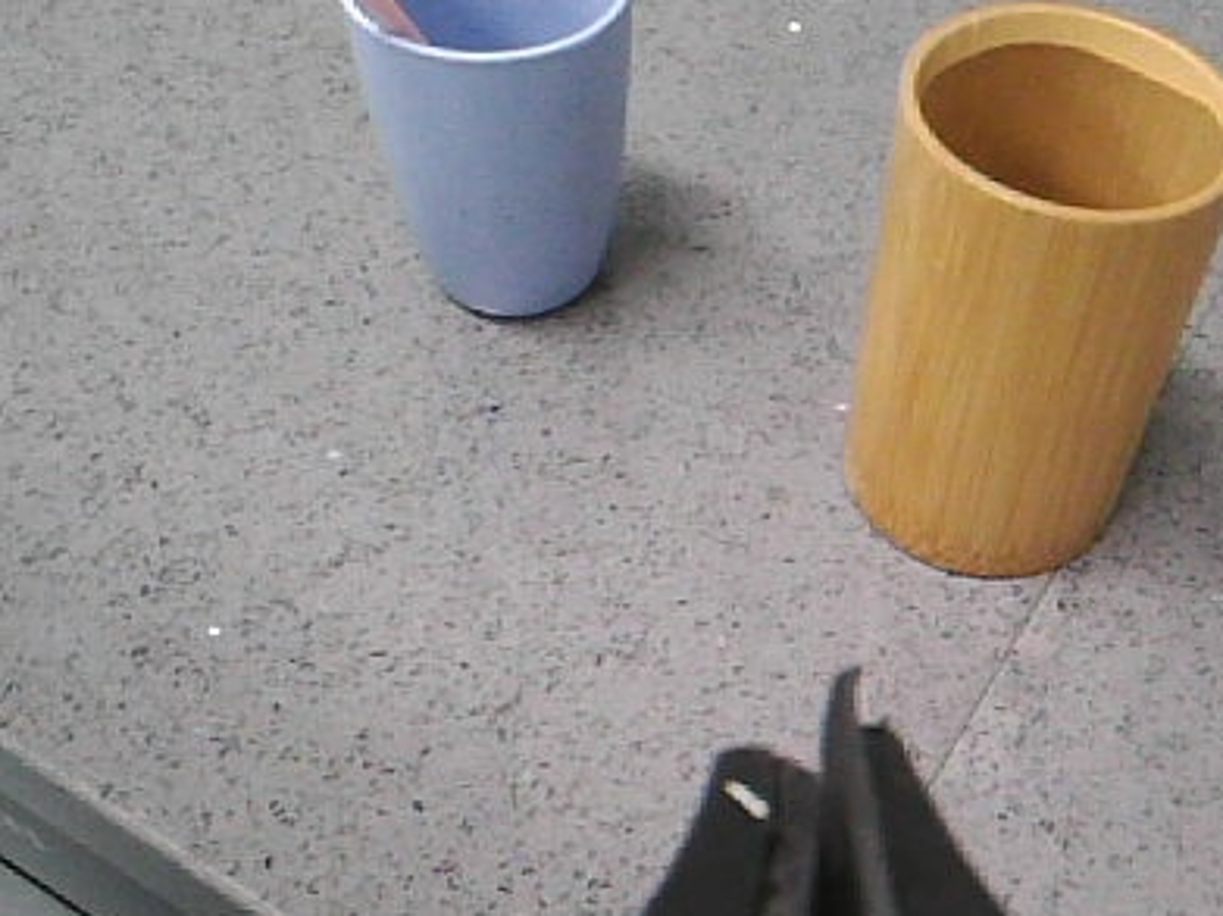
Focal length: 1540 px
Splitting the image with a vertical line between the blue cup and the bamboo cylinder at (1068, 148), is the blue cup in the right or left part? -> left
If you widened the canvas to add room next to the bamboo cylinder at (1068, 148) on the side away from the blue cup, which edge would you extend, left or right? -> right
